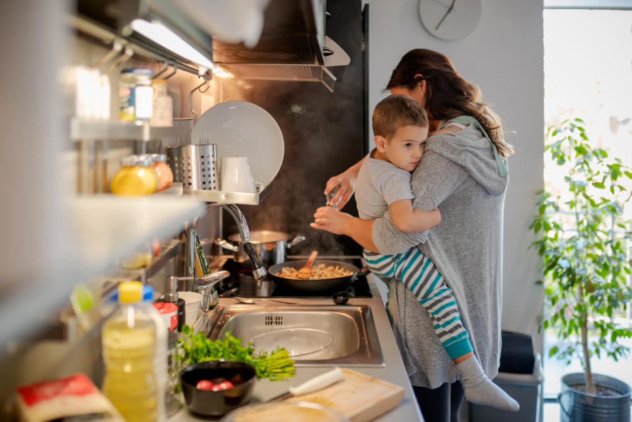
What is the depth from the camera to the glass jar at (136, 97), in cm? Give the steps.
Edge pixels: (136, 68), (136, 120)
Physical size across the line of sight ≈ 9.9 cm
Size in pixels = 120 - 68 = 52 px
Focal length ≈ 550 px
Depth = focal length · physical size / size in pixels = 550 · 9.9 / 52 = 104.7 cm
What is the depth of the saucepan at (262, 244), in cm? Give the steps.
Edge pixels: (216, 239), (303, 241)
Physical size across the line of sight ≈ 35.8 cm
Size in pixels = √((303 - 216)² + (241 - 239)²) = 87 px
Depth = focal length · physical size / size in pixels = 550 · 35.8 / 87 = 226.3 cm
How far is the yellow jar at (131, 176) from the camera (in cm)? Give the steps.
Edge pixels: (110, 181), (158, 181)
Physical size across the line of sight ≈ 9.0 cm
Size in pixels = 158 - 110 = 48 px
Depth = focal length · physical size / size in pixels = 550 · 9.0 / 48 = 103.1 cm
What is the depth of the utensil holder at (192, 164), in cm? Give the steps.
Edge pixels: (169, 166), (217, 166)
Physical size across the line of sight ≈ 13.3 cm
Size in pixels = 217 - 169 = 48 px
Depth = focal length · physical size / size in pixels = 550 · 13.3 / 48 = 152.4 cm
